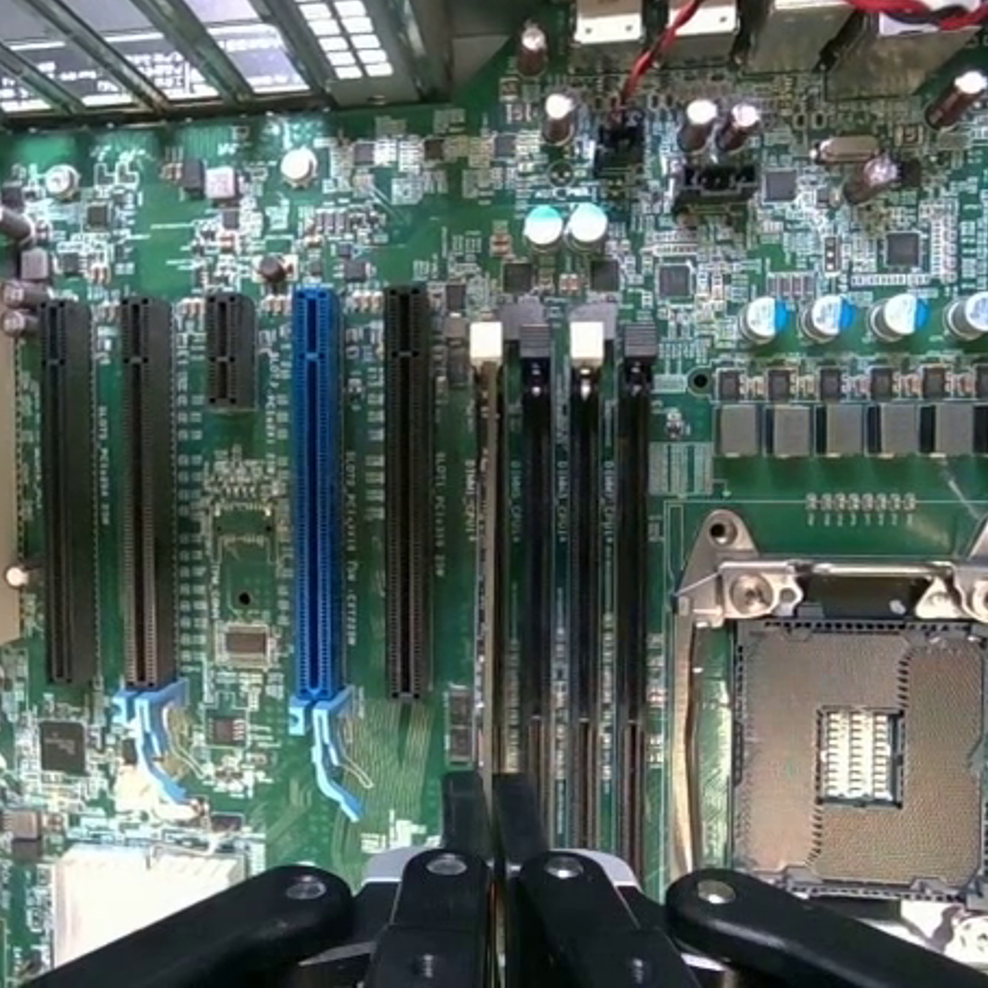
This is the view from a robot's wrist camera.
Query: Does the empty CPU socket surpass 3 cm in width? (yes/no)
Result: yes
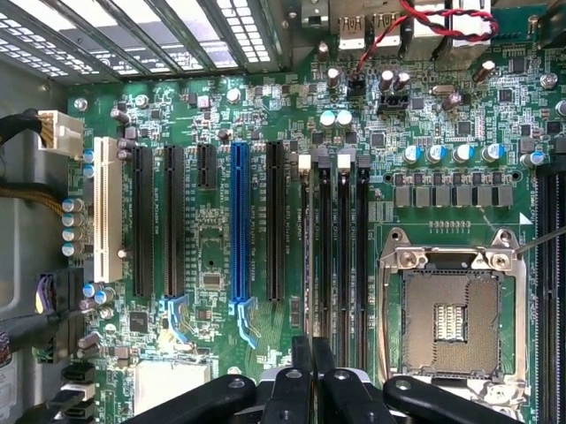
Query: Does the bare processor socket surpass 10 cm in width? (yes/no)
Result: no
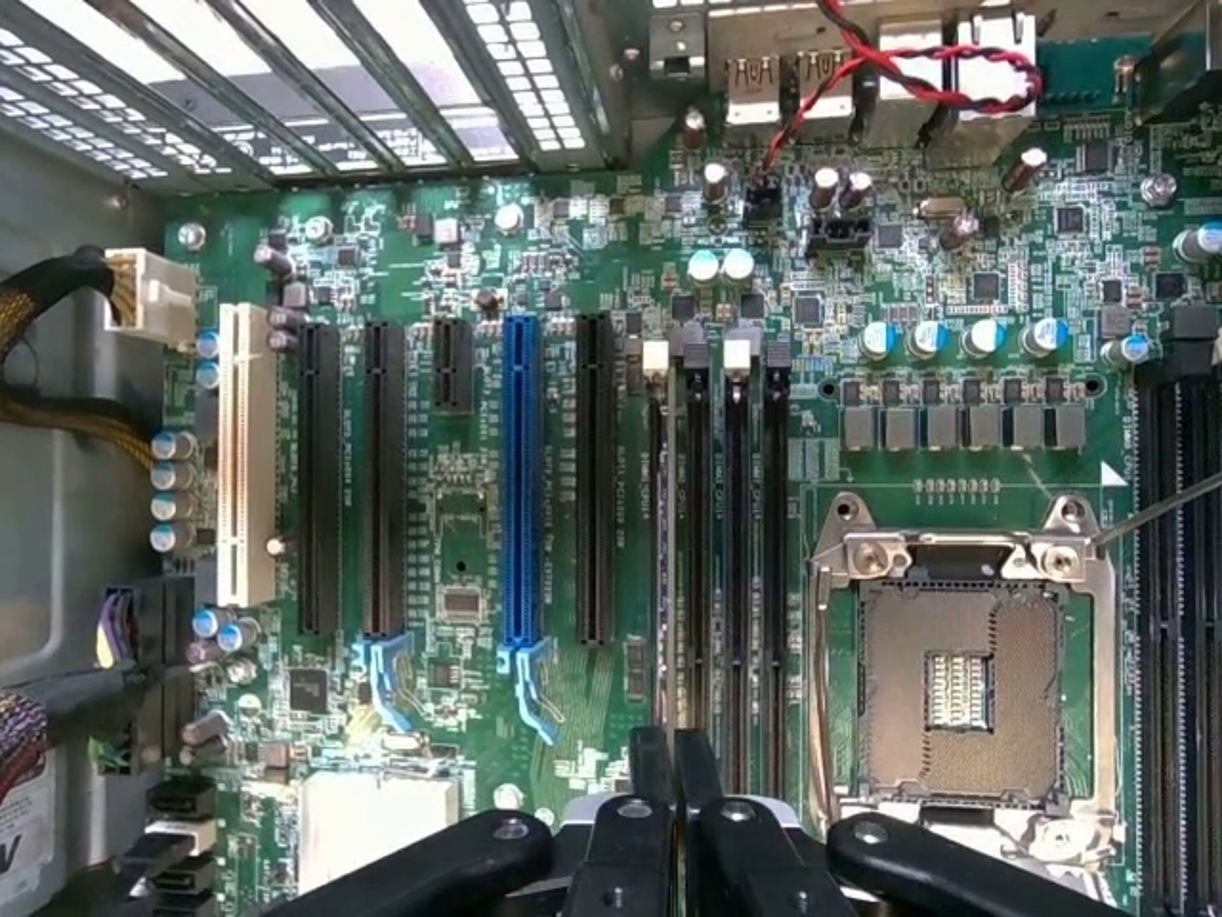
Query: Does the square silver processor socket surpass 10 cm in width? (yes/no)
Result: no
